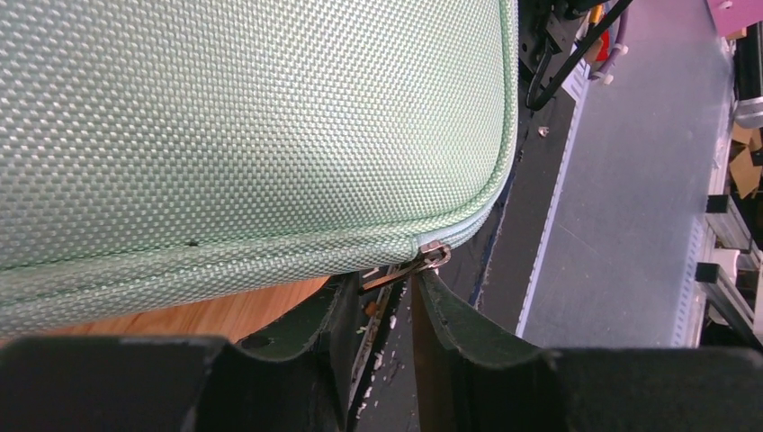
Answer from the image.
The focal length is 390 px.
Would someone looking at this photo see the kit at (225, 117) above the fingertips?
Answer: Yes.
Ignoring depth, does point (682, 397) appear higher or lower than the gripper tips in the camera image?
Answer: In the camera image, point (682, 397) appears lower than the gripper tips.
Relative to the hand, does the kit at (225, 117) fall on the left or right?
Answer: Easy: left.
